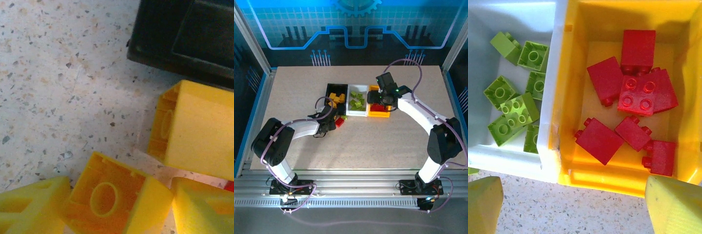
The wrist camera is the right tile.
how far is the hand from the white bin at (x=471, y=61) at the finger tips 7.8 inches
